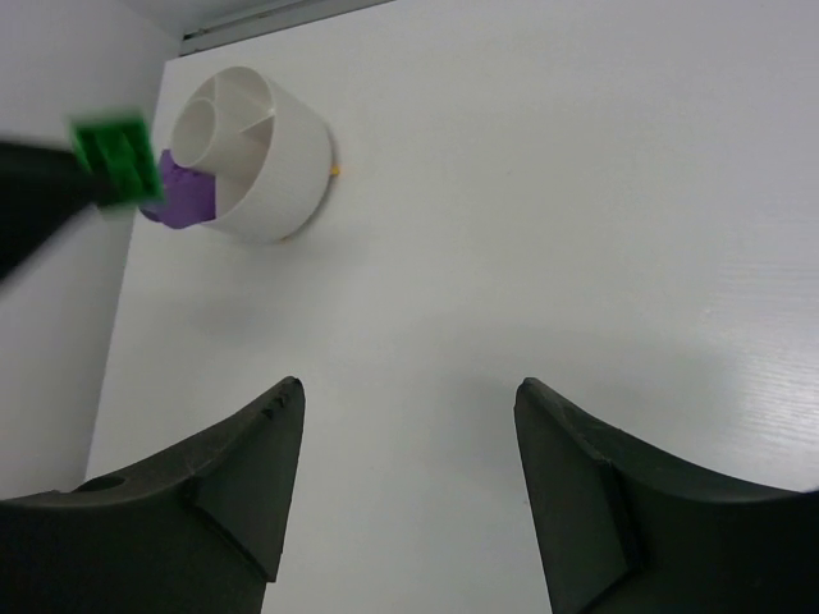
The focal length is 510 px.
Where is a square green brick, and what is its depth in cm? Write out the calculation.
Pixel: (111, 146)
Edge pixels: (111, 116), (121, 203)
Size in pixels = √((121 - 111)² + (203 - 116)²) = 88 px
Real size ≈ 4.0 cm
Distance = focal length · real size / size in pixels = 510 · 4.0 / 88 = 23.2 cm
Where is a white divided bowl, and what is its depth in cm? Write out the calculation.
Pixel: (243, 131)
Edge pixels: (182, 111), (314, 209)
Size in pixels = √((314 - 182)² + (209 - 111)²) = 164 px
Real size ≈ 14.2 cm
Distance = focal length · real size / size in pixels = 510 · 14.2 / 164 = 44.2 cm
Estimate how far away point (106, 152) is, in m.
0.23
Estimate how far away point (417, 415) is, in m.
0.41
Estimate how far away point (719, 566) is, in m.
0.05
